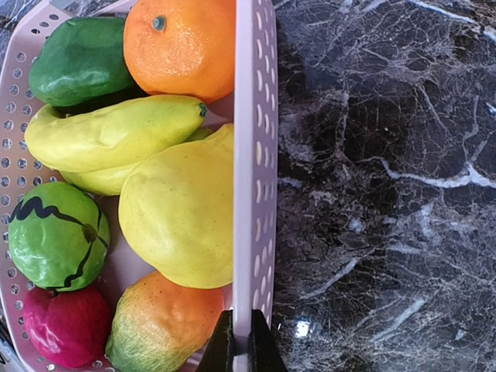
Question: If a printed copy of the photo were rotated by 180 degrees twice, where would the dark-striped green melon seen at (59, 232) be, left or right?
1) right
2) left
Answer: 2

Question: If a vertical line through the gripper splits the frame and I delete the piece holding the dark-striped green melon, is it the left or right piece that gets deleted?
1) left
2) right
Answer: 1

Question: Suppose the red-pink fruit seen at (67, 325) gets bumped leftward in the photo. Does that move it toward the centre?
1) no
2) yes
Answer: 1

